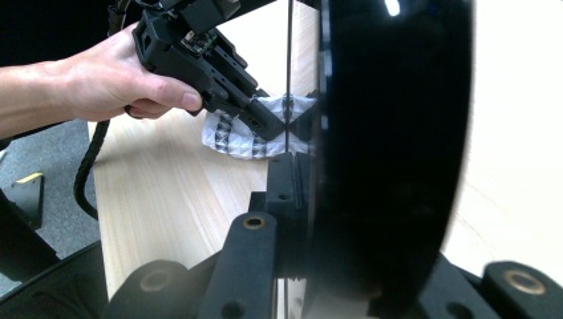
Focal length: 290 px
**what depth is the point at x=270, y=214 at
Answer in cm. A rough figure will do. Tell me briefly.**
I'd estimate 9 centimetres.

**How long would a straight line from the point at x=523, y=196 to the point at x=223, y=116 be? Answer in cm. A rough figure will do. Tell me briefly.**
25 centimetres

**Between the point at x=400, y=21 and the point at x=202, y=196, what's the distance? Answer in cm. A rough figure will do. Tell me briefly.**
Approximately 25 centimetres.

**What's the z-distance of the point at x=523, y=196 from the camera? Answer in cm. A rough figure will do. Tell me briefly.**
Somewhere near 22 centimetres.

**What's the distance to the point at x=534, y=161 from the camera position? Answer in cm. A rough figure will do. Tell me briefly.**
The depth is 23 centimetres.

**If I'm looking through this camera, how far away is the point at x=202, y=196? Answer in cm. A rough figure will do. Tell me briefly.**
Depth: 27 centimetres.

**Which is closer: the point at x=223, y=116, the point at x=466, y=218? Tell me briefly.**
The point at x=466, y=218, it seems.

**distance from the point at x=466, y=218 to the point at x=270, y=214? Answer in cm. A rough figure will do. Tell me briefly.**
That's roughly 19 centimetres.

